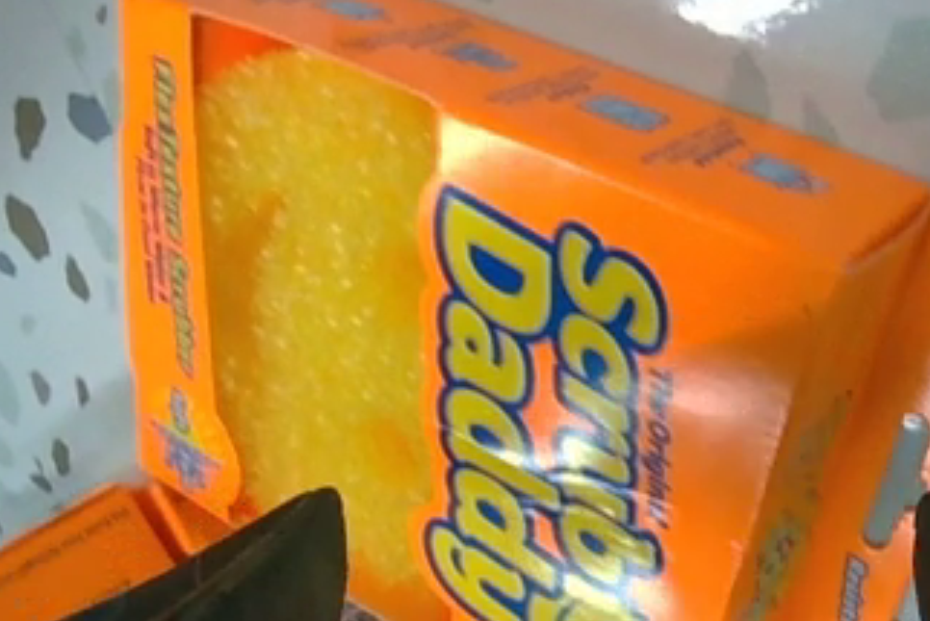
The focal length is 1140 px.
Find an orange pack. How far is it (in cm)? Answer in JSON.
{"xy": [483, 281], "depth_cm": 17.1}
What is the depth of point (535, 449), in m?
0.18
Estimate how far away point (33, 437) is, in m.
0.34
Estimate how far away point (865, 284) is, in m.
0.15
